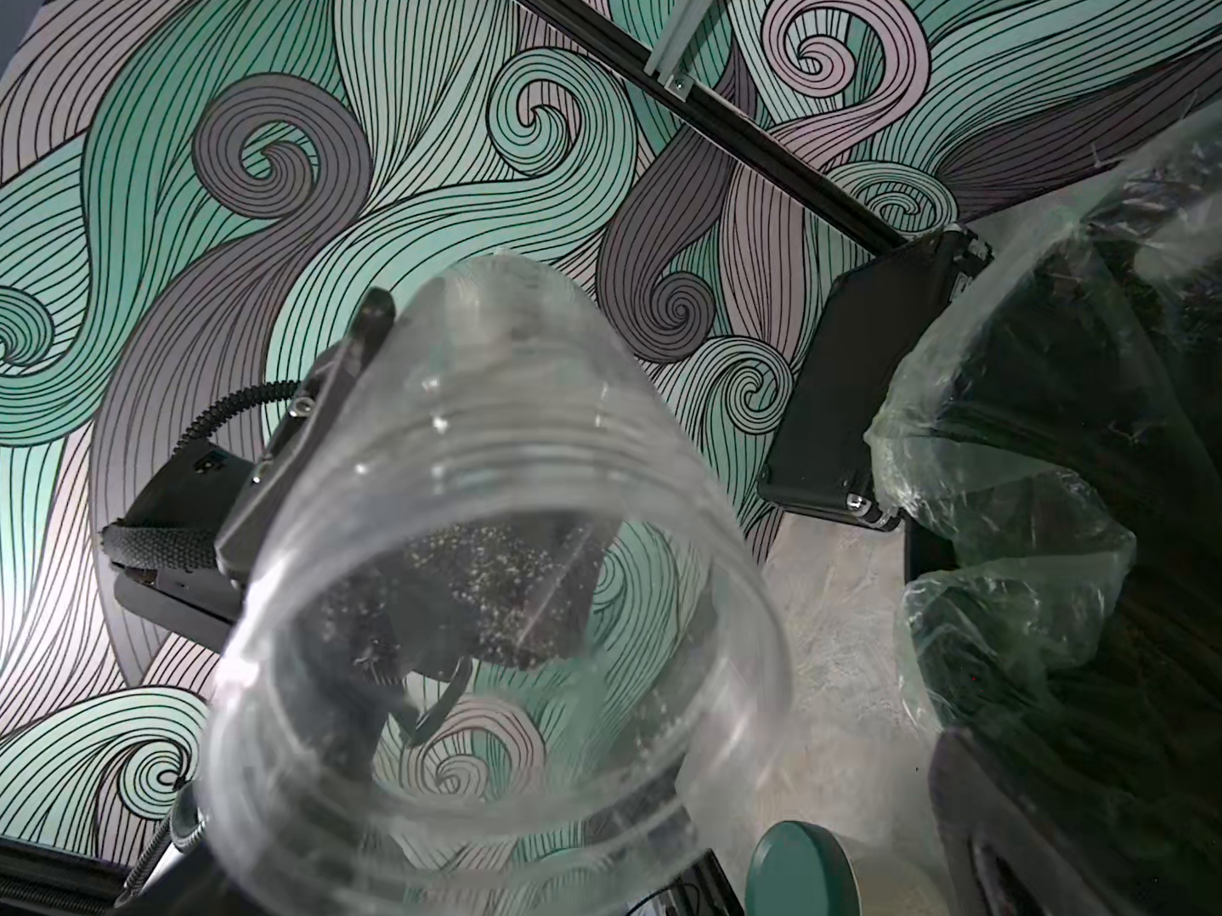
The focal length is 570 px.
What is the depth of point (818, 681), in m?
0.553
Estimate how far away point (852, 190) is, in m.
0.746
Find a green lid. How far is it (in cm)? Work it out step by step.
Position in the image: (799, 881)
Endpoints: (746, 882), (854, 882)
Size in the image = 854 − 746 = 108 px
Physical size ≈ 6.9 cm
Depth = focal length × physical size / size in the image = 570 × 6.9 / 108 = 36.4 cm
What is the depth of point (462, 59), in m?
0.666
